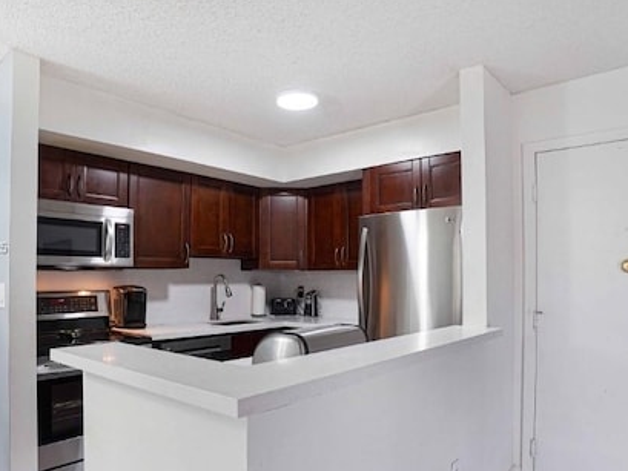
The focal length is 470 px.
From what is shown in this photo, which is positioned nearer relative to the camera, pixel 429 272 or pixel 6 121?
pixel 6 121

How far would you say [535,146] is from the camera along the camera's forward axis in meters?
2.56

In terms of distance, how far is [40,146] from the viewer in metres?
2.50

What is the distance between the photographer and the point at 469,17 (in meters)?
1.85

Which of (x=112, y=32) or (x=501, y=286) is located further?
(x=501, y=286)

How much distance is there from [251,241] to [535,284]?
2.04 metres

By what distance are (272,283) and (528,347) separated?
2276 millimetres

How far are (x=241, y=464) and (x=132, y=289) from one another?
2.24m

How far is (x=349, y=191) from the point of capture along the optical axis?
3573 mm

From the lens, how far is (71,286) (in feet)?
9.29

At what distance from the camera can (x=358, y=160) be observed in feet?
10.6

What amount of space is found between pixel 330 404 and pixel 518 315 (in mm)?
1699

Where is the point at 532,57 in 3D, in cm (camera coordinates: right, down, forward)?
(99, -81, 220)

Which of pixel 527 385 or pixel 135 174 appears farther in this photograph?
pixel 135 174

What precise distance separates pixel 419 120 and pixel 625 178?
44.8 inches

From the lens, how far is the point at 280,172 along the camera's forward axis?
363cm

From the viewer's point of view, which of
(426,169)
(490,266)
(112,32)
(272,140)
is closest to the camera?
(112,32)

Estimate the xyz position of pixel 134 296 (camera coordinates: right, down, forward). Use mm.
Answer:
(-1159, 397, 2995)

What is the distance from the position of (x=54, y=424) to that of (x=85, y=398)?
1.03 m

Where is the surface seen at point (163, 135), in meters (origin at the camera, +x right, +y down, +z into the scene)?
(-0.91, -0.60, 2.84)

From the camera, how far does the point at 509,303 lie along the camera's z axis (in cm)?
250

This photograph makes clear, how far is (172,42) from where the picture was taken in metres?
1.98

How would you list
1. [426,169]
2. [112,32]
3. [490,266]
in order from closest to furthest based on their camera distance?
[112,32]
[490,266]
[426,169]
